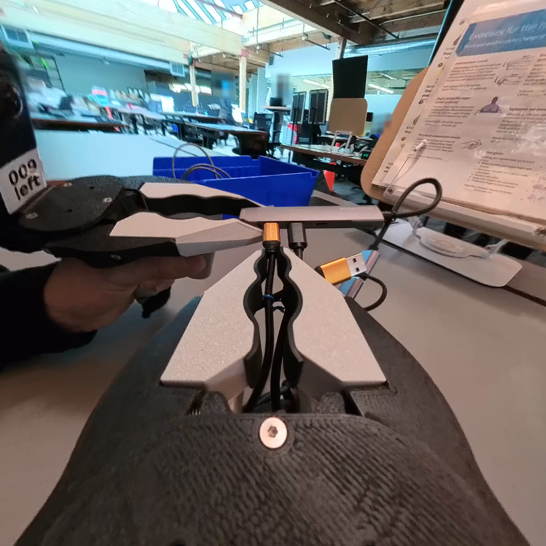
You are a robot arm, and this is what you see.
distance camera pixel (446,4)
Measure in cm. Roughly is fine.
Pixel (446,4) sits about 437cm away.
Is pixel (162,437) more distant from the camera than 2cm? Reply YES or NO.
YES
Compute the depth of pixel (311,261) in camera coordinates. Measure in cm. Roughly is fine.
38cm or so.
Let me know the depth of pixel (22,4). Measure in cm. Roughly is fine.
Estimated at 387cm.
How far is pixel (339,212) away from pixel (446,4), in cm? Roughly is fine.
approx 734cm
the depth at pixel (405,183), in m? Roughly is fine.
It's roughly 0.38m from the lens.
